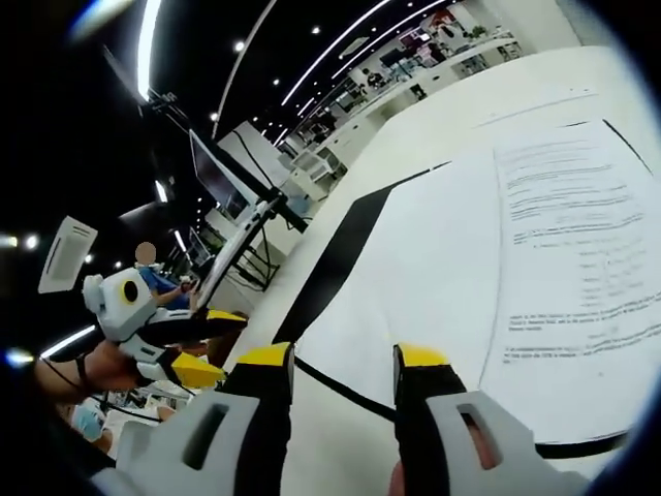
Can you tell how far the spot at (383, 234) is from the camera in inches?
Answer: 11.1
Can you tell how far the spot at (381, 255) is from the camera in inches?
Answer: 9.9
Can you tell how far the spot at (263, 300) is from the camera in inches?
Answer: 18.0
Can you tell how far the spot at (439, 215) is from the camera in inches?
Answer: 8.5
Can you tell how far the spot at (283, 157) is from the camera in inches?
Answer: 139.0
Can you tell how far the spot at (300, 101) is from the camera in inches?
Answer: 176.9
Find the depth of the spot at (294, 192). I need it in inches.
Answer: 156.7
